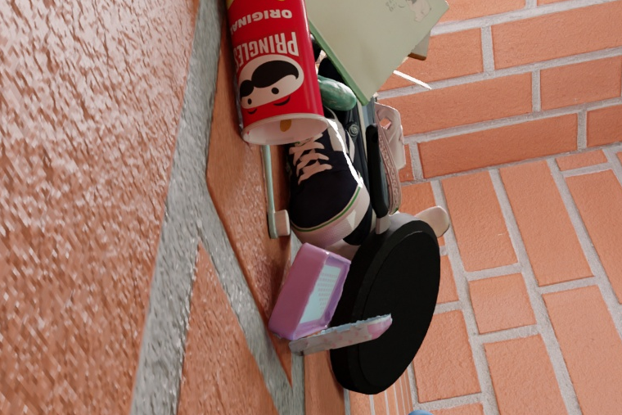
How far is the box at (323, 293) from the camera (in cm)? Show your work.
Edge pixels: (269, 320), (391, 319)
True size across the line of sight ≈ 10.7 cm
Size in pixels = √((391 − 269)² + (320 − 319)²) = 122 px
Focal length ≈ 750 px
Depth = focal length × true size ÷ size in pixels = 750 × 10.7 ÷ 122 = 65.8 cm
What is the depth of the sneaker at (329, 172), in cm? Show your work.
Edge pixels: (324, 109), (345, 247)
True size across the line of sight ≈ 14.5 cm
Size in pixels = √((345 − 324)² + (247 − 109)²) = 140 px
Depth = focal length × true size ÷ size in pixels = 750 × 14.5 ÷ 140 = 77.7 cm
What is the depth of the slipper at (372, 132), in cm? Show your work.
Edge pixels: (320, 53), (391, 216)
True size across the line of sight ≈ 24.3 cm
Size in pixels = √((391 − 320)² + (216 − 53)²) = 178 px
Depth = focal length × true size ÷ size in pixels = 750 × 24.3 ÷ 178 = 102.4 cm
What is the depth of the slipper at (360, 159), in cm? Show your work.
Edge pixels: (329, 58), (358, 245)
True size across the line of sight ≈ 24.3 cm
Size in pixels = √((358 − 329)² + (245 − 58)²) = 189 px
Depth = focal length × true size ÷ size in pixels = 750 × 24.3 ÷ 189 = 96.4 cm
